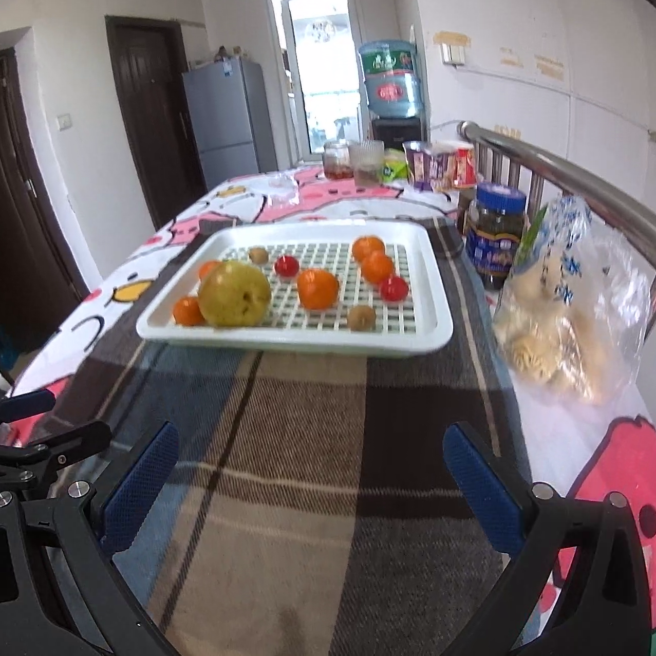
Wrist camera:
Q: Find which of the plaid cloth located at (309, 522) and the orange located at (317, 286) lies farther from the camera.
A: the orange
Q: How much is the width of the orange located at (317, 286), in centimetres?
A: about 4.0 cm
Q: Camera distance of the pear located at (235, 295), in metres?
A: about 0.274 m
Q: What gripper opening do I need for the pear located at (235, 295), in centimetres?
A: about 7.0 cm
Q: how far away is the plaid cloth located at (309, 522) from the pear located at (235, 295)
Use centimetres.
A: about 19.4 cm
